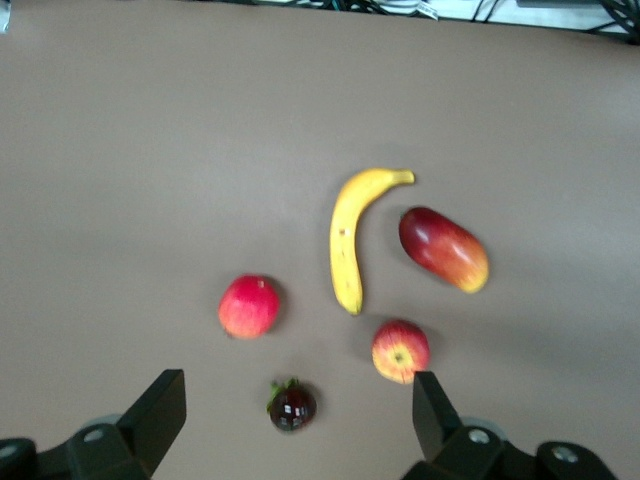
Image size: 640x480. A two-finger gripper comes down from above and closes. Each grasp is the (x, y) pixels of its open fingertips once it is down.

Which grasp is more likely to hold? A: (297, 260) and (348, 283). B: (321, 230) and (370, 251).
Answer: B

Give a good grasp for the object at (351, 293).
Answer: [[325, 221], [365, 237]]

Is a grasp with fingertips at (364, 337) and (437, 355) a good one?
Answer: Yes

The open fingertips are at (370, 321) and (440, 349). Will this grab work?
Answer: Yes

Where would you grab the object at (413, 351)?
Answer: [[365, 348], [437, 347]]

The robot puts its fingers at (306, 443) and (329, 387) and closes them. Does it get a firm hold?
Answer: No

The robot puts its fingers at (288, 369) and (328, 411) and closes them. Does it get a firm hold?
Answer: No

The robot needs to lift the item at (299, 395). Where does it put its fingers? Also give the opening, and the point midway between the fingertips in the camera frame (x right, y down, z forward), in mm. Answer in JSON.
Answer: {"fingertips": [[267, 388], [320, 420]], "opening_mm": 82, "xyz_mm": [-39, 213, 516]}

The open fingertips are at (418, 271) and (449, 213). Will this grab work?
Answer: Yes

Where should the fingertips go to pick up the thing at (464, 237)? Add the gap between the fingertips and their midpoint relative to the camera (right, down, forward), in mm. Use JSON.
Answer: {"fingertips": [[423, 276], [461, 217]], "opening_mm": 84, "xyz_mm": [143, 4, 466]}

